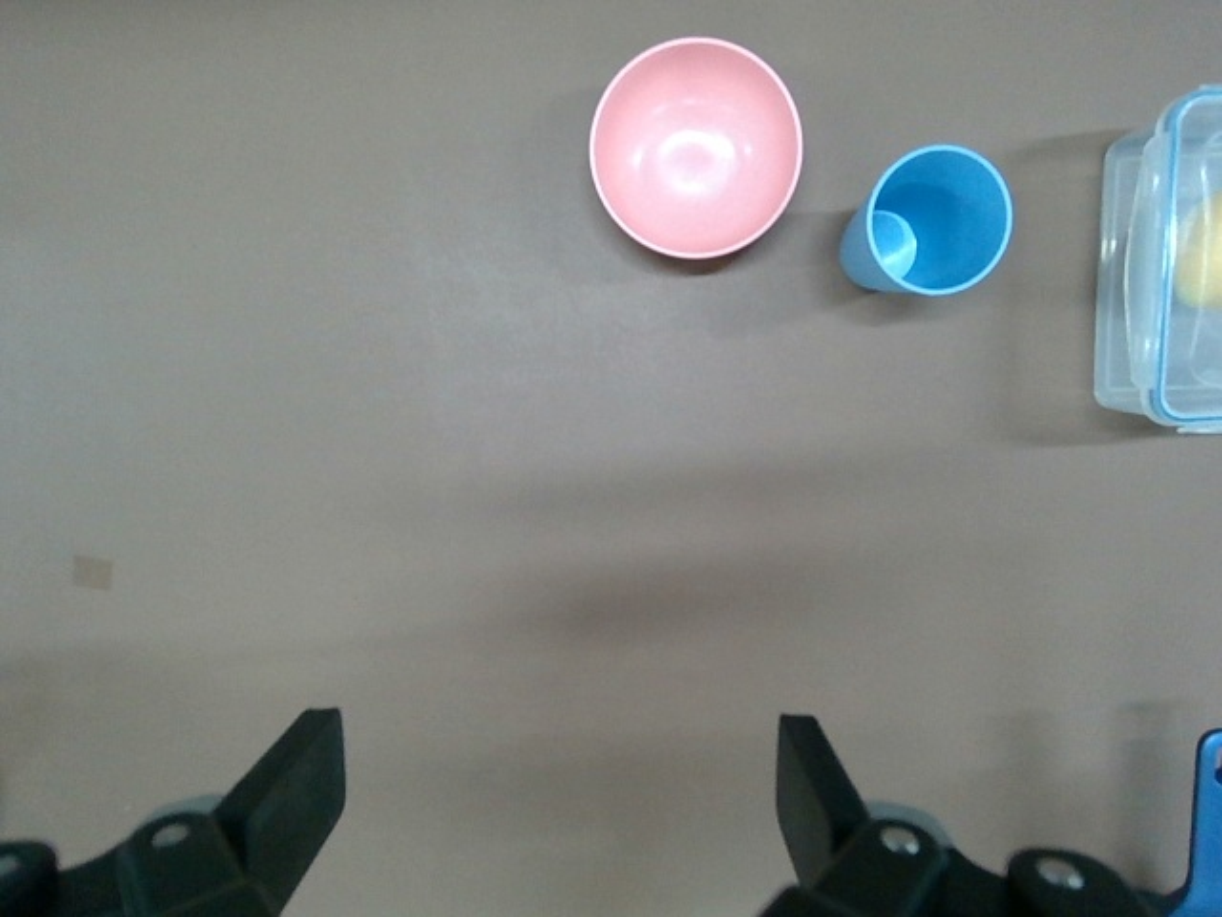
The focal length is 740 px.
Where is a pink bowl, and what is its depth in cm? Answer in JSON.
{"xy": [697, 128], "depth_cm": 50.2}
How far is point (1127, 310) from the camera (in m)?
0.490
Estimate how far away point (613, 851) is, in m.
0.585
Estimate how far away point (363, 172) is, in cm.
52.5
